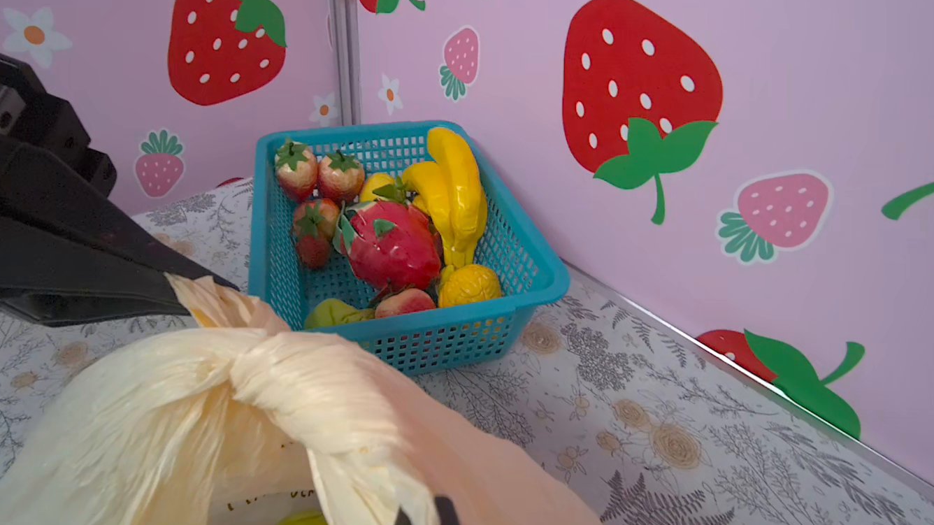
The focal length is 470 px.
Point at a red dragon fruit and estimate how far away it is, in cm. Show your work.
Position in the image: (382, 237)
Edges: (343, 254), (434, 239)
Apparent span = √((434 − 343)² + (254 − 239)²) = 92 px
Actual span ≈ 9.4 cm
Depth = focal length × actual span / apparent span = 470 × 9.4 / 92 = 48.0 cm
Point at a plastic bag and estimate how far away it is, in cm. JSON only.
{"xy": [293, 388], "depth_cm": 13.0}
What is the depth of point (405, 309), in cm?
43.7
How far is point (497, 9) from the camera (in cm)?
57.0
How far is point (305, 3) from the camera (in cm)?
73.2
